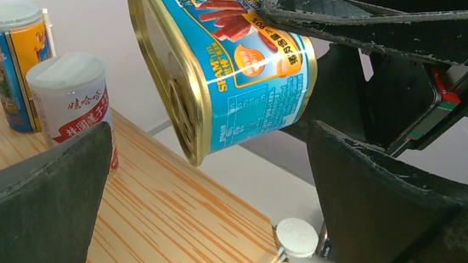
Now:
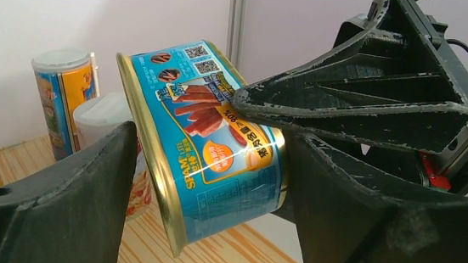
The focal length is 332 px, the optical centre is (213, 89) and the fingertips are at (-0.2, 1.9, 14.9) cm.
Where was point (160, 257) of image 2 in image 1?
[130, 222]
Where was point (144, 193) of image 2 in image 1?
[111, 159]
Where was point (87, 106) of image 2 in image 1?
[42, 67]
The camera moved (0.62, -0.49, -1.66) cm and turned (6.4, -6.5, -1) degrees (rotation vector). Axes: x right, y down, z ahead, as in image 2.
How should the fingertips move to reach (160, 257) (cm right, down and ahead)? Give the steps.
In image 1: (130, 222)
Lens distortion: small
Without the rotation = (130, 222) rotated by (-6.4, 6.5, 1) degrees = (163, 262)
Disparity in y = 262 - 257 = 5 px, too small to triangulate
Depth by eye ≈ 30.7 cm
Right of the camera ≈ -5.0 cm
Down from the camera ≈ 15.7 cm
Offset = (right, down, depth) - fingertips = (-5.0, 15.7, 30.7) - (-0.2, 1.9, 14.9) = (-4.8, 13.8, 15.8) cm
If I closed now, would that point be between the fingertips? no
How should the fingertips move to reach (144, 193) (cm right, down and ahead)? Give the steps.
In image 1: (111, 159)
Lens distortion: small
Without the rotation = (111, 159) rotated by (-6.4, 6.5, 1) degrees = (147, 195)
Disparity in x = 147 - 144 = 3 px, too small to triangulate
Depth by eye ≈ 35.9 cm
Right of the camera = (x - centre x) * depth / focal length = (144 - 213) * 35.9 / 332 = -7.5 cm
Down from the camera = (y - centre y) * depth / focal length = (193 - 89) * 35.9 / 332 = 11.2 cm
Offset = (right, down, depth) - fingertips = (-7.5, 11.2, 35.9) - (-0.2, 1.9, 14.9) = (-7.3, 9.3, 21.0) cm
If I closed now, would that point be between the fingertips? no
